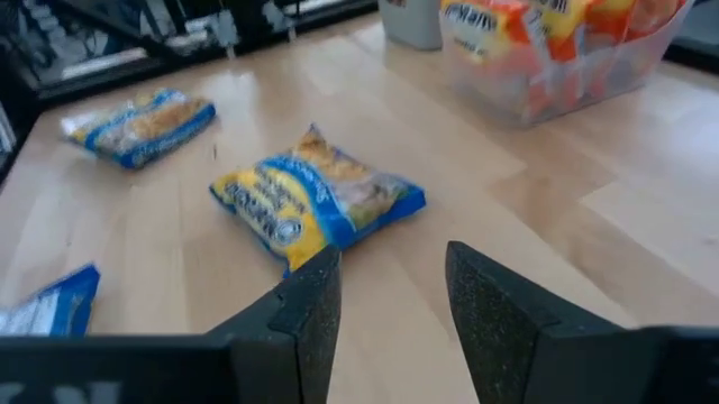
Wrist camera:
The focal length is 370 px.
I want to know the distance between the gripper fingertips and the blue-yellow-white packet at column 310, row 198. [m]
0.155 meters

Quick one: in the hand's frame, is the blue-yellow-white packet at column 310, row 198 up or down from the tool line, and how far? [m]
down 0.031 meters

